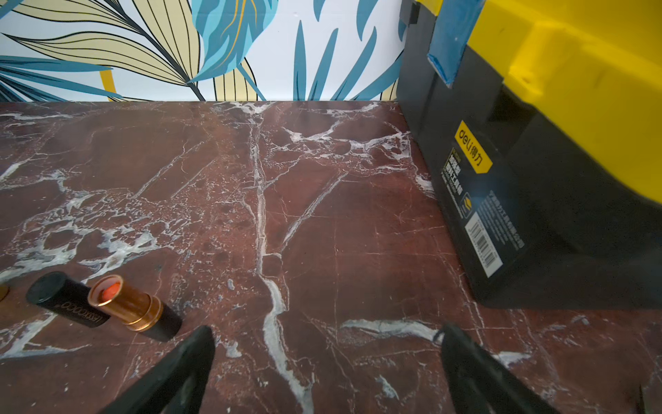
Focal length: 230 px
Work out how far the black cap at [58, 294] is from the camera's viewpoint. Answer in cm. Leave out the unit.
14.5

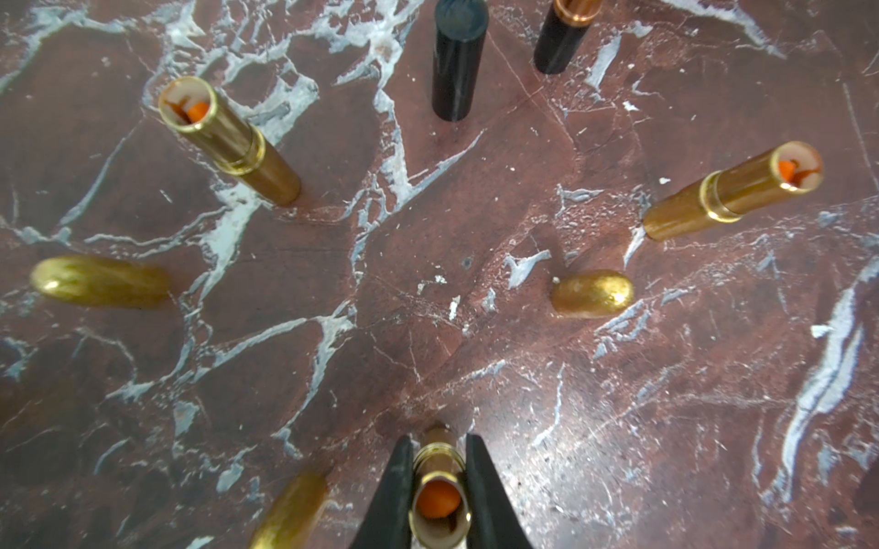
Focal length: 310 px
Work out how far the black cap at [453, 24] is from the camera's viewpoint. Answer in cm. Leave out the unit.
11.2

